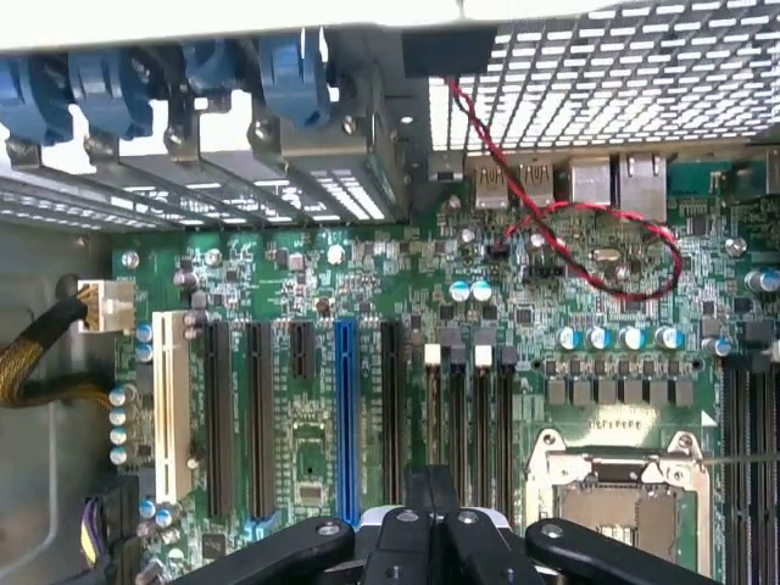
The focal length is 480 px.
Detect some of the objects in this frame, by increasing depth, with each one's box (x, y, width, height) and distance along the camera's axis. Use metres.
1. blue plastic latch: [257, 30, 73, 99], 0.093 m
2. blue plastic latch: [68, 49, 84, 91], 0.098 m
3. blue plastic latch: [182, 40, 56, 54], 0.099 m
4. blue plastic latch: [0, 56, 73, 90], 0.101 m
5. silver capacitor: [745, 269, 35, 25], 0.192 m
6. black memory slot: [723, 367, 28, 216], 0.197 m
7. silver capacitor: [618, 327, 26, 24], 0.198 m
8. black memory slot: [496, 367, 18, 156], 0.202 m
9. black memory slot: [425, 367, 16, 97], 0.208 m
10. black expansion slot: [380, 322, 26, 181], 0.208 m
11. black memory slot: [473, 368, 19, 140], 0.211 m
12. black memory slot: [448, 364, 20, 142], 0.212 m
13. black expansion slot: [289, 321, 27, 59], 0.212 m
14. blue expansion slot: [334, 319, 26, 207], 0.212 m
15. white expansion slot: [152, 311, 41, 192], 0.212 m
16. black memory slot: [204, 322, 30, 195], 0.217 m
17. black expansion slot: [246, 322, 29, 197], 0.218 m
18. green motherboard: [113, 162, 667, 418], 0.220 m

